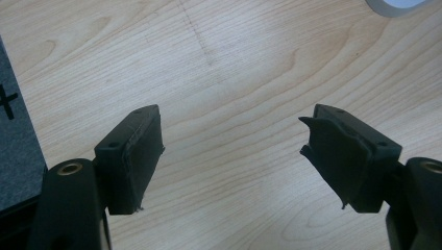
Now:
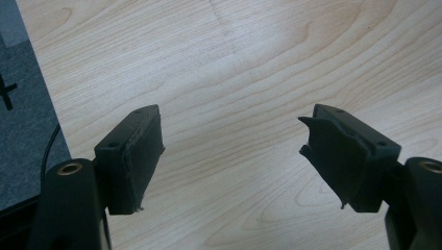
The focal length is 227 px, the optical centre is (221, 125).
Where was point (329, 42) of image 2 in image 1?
[317, 69]
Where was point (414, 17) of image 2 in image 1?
[404, 41]
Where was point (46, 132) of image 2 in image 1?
hidden
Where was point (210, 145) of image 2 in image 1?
[195, 179]
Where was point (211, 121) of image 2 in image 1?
[196, 154]
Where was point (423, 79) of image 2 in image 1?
[414, 107]
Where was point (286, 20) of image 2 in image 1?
[272, 47]
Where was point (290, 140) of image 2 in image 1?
[276, 172]
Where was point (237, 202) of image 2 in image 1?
[223, 238]
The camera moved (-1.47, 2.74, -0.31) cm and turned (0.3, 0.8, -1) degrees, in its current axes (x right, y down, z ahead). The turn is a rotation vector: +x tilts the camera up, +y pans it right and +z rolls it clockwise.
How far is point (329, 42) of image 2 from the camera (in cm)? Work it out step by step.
Match in image 1: (317, 69)
Lens distortion: small
Without the rotation = (317, 69) rotated by (-0.3, -0.8, 1) degrees = (314, 72)
Disparity in y = 72 - 42 = 30 px
Pixels from centre = 72 - 125 = -53 px
Depth = (focal length × move down - pixels from centre × move ahead) / disparity = (227 × 2.74 - (-53) × (-0.31)) / 30 = (621.98 - 16.43) / 30 = 605.55 / 30 = 20.2 cm
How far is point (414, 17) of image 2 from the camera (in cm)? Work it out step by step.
Match in image 1: (404, 41)
Lens distortion: small
Without the rotation = (404, 41) rotated by (-0.3, -0.8, 1) degrees = (400, 46)
Disparity in y = 46 - 17 = 29 px
Pixels from centre = 46 - 125 = -79 px
Depth = (focal length × move down - pixels from centre × move ahead) / disparity = (227 × 2.74 - (-79) × (-0.31)) / 29 = (621.98 - 24.49) / 29 = 597.49 / 29 = 20.6 cm
